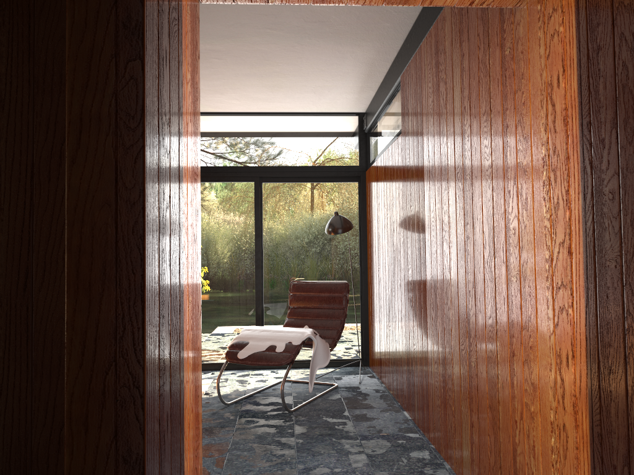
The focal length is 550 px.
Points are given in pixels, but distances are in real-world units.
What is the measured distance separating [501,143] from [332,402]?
2642mm

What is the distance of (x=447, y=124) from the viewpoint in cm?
281

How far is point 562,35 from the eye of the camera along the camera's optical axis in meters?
1.65

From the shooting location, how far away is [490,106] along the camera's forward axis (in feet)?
7.31

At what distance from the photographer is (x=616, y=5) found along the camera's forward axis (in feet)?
4.53

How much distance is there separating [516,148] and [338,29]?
1.99 meters

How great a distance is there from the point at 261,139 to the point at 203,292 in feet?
5.40

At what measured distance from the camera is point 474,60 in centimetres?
240

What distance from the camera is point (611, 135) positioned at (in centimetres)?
141

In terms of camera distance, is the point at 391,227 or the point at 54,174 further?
the point at 391,227

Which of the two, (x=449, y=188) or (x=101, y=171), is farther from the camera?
(x=449, y=188)

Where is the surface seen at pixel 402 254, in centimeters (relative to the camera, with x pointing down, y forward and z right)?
(12, 390, 61)

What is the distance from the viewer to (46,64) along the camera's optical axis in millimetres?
1662

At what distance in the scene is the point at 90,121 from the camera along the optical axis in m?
1.08

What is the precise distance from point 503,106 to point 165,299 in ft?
4.91

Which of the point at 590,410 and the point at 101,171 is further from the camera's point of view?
the point at 590,410

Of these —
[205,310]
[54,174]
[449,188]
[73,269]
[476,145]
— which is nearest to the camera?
[73,269]

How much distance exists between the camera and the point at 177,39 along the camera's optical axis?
143 cm

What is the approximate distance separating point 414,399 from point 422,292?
2.53ft

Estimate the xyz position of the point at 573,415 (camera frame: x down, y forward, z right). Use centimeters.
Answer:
(52, 161, 75)

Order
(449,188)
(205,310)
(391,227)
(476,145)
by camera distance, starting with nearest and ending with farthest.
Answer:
1. (476,145)
2. (449,188)
3. (391,227)
4. (205,310)

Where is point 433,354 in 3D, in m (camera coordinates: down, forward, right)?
(0.67, 3.12, 0.66)

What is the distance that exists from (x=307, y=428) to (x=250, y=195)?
2662 mm
